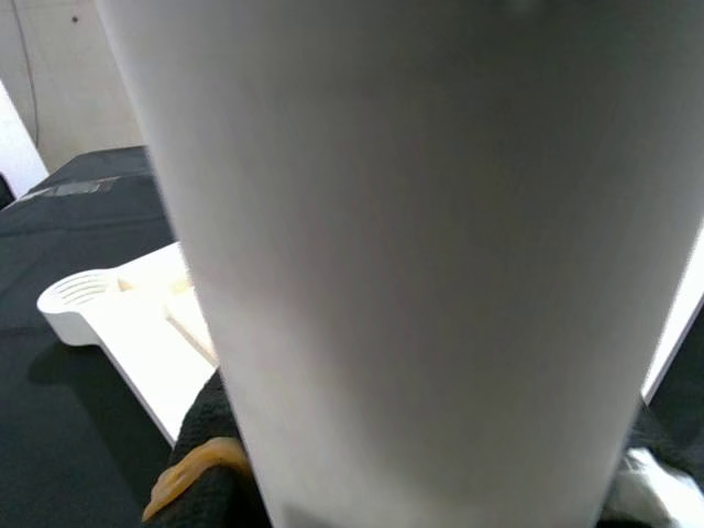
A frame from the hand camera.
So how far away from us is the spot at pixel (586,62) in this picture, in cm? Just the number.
4.3
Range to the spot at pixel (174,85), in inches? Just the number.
1.9
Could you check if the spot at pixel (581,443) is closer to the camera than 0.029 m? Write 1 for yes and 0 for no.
0
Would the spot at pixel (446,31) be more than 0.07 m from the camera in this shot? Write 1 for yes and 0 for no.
0
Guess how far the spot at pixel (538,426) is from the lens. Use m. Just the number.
0.061
